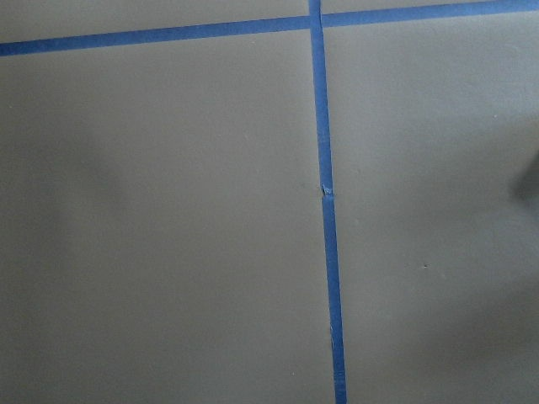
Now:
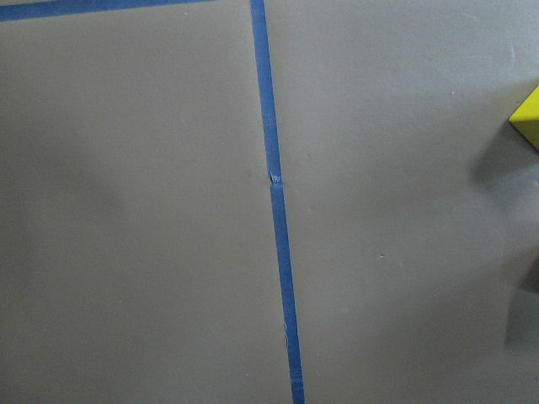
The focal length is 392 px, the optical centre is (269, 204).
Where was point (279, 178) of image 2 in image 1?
[330, 191]
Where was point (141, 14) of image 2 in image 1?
[214, 42]
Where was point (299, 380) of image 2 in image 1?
[342, 382]
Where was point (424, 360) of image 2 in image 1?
[463, 369]
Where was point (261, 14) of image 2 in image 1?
[320, 43]
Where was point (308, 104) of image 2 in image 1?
[360, 124]
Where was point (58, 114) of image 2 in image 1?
[137, 127]
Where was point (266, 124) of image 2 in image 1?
[321, 140]
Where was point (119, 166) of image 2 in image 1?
[187, 175]
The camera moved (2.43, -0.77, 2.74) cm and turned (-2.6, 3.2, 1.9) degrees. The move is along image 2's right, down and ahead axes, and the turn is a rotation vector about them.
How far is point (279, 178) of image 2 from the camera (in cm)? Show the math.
In image 1: (330, 191)
Lens distortion: small
With the camera's turn undone = (330, 191) rotated by (2.6, -3.2, -1.9) degrees = (307, 172)
Shift in x = 307 - 279 = 28 px
Pixels from centre = 307 - 269 = 38 px
Depth = (focal length * move right - pixels from centre * move ahead) / shift = (392 * 2.43 - 38 * 2.74) / 28 = (952.56 - 104.12) / 28 = 848.44 / 28 = 30.3 cm
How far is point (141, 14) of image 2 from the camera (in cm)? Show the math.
In image 1: (214, 42)
Lens distortion: small
With the camera's turn undone = (214, 42) rotated by (2.6, -3.2, -1.9) degrees = (184, 21)
Shift in x = 184 - 141 = 43 px
Pixels from centre = 184 - 269 = -85 px
Depth = (focal length * move right - pixels from centre * move ahead) / shift = (392 * 2.43 - (-85) * 2.74) / 43 = (952.56 - (-232.9)) / 43 = 1185.46 / 43 = 27.6 cm
